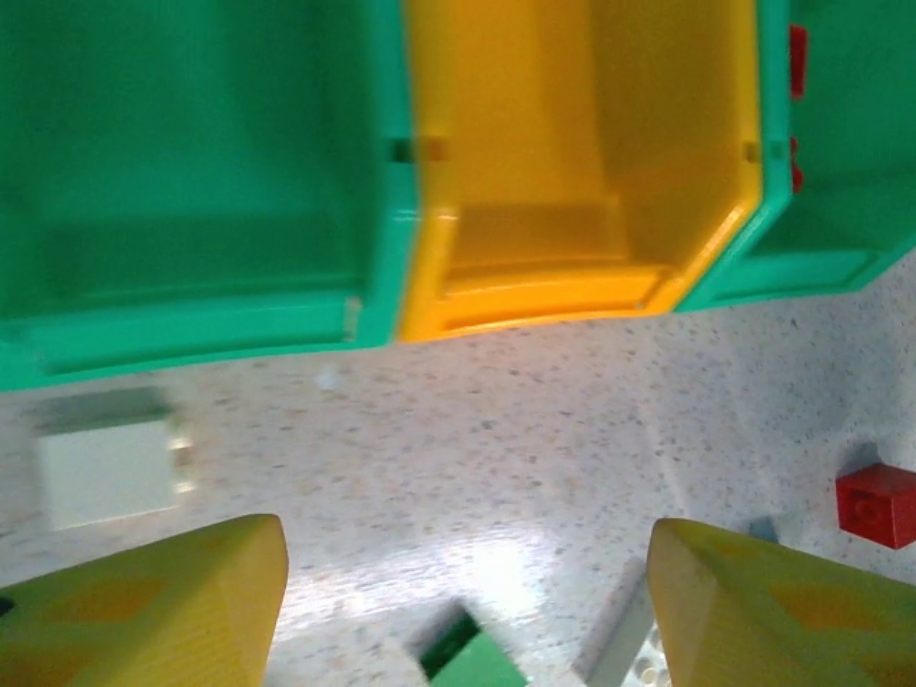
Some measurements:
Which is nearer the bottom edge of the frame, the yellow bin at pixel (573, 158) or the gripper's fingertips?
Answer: The gripper's fingertips
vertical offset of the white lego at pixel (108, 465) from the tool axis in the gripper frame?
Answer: 4.8 cm down
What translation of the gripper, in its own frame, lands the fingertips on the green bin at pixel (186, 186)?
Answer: 10.1 cm to the left; 3.3 cm up; 13.2 cm forward
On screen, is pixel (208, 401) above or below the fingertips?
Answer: Above
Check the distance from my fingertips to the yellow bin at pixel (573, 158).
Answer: Approx. 20.0 cm
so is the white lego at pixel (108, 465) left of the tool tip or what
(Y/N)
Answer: Y
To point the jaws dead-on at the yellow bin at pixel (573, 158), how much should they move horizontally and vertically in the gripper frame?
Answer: 4.7 cm to the right; 3.3 cm up
